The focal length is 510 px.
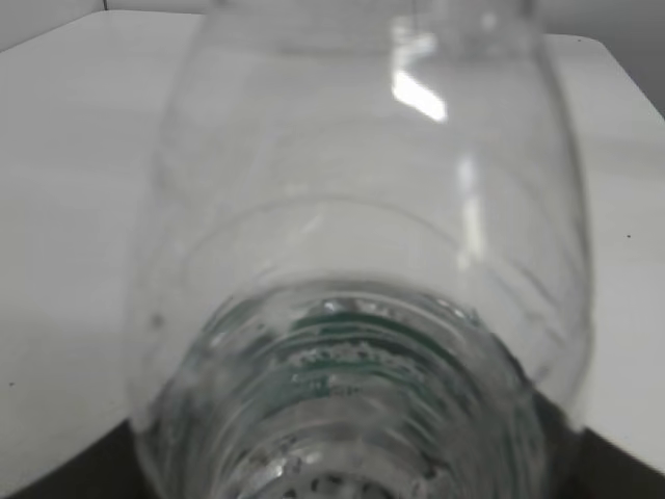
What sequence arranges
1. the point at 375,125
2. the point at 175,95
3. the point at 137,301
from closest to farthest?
the point at 137,301
the point at 375,125
the point at 175,95

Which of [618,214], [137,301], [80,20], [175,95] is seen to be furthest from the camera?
[80,20]

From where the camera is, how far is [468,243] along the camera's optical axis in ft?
0.82

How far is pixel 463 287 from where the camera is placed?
22.7 centimetres

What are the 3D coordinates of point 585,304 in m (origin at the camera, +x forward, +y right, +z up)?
(0.220, 0.108, -0.031)

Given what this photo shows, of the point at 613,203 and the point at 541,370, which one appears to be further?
the point at 613,203

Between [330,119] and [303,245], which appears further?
[330,119]

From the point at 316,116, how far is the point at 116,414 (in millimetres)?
242

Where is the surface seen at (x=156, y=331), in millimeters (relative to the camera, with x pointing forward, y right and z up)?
(209, -72, -40)

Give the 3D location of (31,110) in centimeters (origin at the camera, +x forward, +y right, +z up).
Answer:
(38.4, -22.4, 9.1)

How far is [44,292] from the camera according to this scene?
228mm

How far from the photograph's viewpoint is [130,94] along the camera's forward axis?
0.41 metres

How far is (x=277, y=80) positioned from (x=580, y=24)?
355 mm

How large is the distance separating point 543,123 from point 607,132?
0.04 metres

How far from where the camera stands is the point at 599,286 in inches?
8.94

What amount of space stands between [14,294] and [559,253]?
9.83 inches

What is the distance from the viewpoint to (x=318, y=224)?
0.868 feet

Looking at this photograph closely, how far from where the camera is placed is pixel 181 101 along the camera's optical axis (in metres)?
0.40

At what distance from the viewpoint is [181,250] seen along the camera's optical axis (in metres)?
0.25

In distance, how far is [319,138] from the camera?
1.104ft

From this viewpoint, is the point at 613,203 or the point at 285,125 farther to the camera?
the point at 285,125

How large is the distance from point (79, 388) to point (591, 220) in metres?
0.25

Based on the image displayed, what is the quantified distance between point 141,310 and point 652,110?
0.37m
